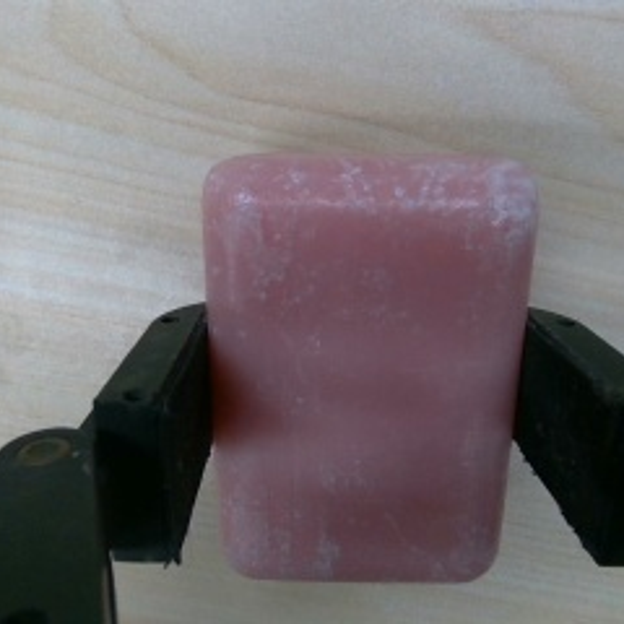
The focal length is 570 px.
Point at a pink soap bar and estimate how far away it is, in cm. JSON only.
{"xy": [370, 248], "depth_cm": 7.4}
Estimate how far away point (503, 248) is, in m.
0.074
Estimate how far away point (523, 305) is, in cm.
7.9
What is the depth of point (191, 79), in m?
0.110
